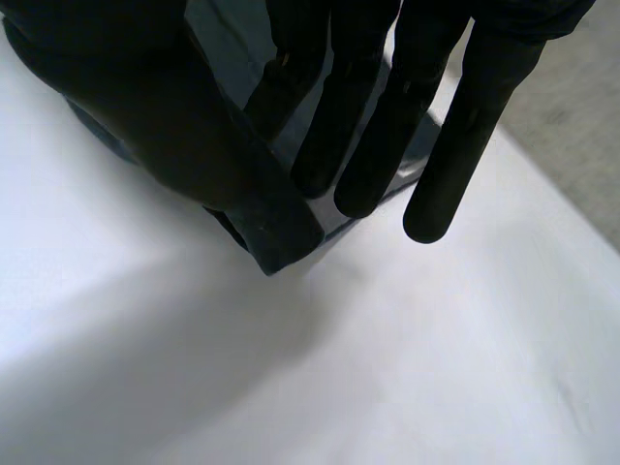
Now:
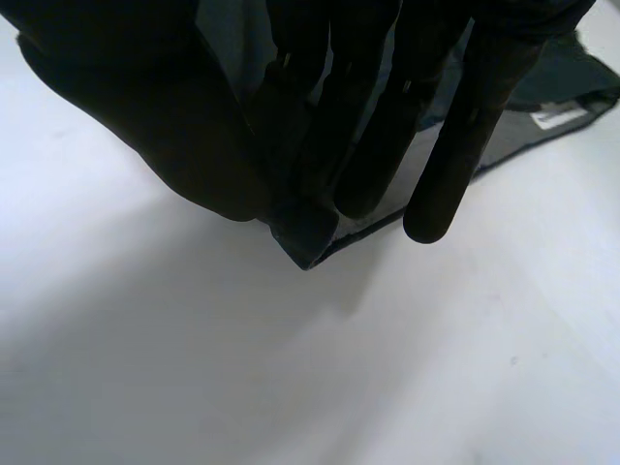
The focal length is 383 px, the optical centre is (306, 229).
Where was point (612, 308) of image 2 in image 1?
out of view
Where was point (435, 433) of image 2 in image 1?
out of view
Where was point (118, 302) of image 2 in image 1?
out of view
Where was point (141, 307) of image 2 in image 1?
out of view
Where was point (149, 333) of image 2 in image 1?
out of view
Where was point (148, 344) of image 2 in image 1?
out of view
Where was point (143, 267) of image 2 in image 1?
out of view
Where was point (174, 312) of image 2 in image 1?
out of view
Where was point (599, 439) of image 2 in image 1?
out of view
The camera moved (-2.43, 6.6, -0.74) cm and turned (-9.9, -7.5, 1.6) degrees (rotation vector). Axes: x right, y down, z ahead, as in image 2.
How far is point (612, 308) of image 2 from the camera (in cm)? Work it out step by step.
Match in image 1: out of view, so can't triangulate
Depth by eye ≈ 24.8 cm
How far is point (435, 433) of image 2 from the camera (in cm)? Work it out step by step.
Match in image 1: out of view, so can't triangulate
Depth by eye ≈ 16.8 cm
